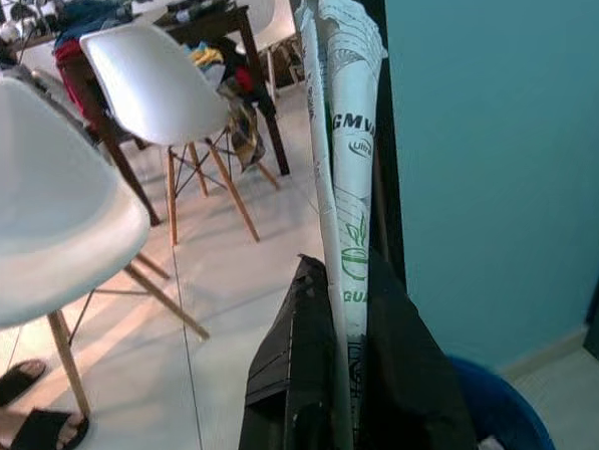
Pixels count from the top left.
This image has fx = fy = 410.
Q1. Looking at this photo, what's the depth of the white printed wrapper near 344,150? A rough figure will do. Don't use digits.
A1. Nine centimetres.

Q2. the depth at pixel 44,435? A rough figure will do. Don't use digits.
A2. Ninety-nine centimetres.

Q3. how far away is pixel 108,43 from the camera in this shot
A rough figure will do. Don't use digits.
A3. One hundred ten centimetres.

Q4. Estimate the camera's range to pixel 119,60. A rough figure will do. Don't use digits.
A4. One hundred thirteen centimetres.

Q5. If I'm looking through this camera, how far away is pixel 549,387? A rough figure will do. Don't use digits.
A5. Eighty-eight centimetres.

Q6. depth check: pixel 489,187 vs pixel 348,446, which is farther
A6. Pixel 489,187.

